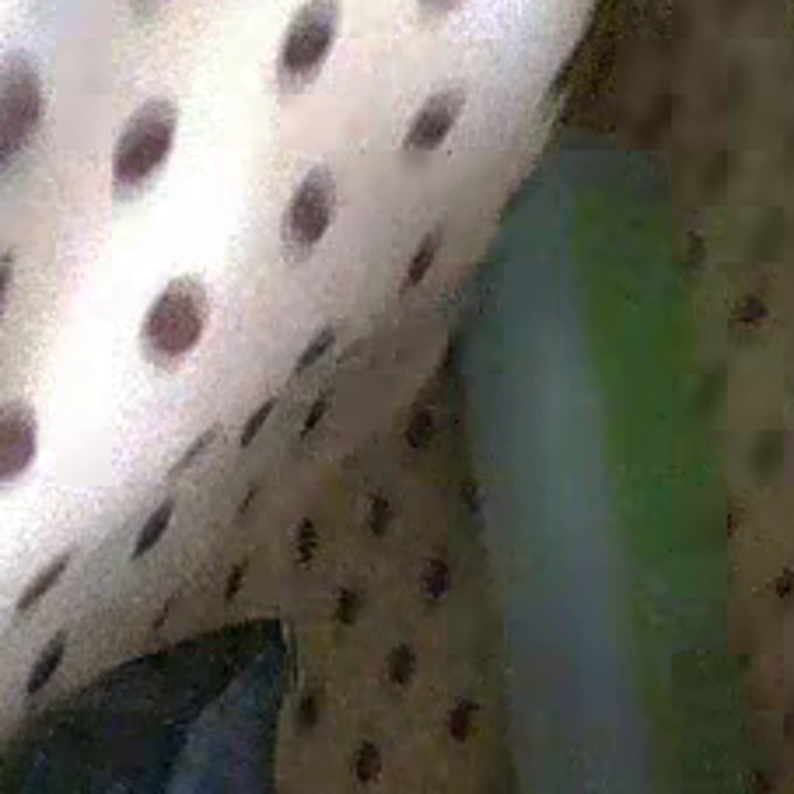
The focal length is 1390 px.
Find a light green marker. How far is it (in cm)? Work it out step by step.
Position in the image: (596, 403)
Edges: (512, 762), (752, 734)
Size in the image = √((752 − 512)² + (762 − 734)²) = 242 px
Actual size ≈ 2.3 cm
Depth = focal length × actual size / size in the image = 1390 × 2.3 / 242 = 13.2 cm
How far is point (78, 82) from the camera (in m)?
0.062
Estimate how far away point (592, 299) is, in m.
0.137
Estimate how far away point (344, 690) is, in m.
0.138
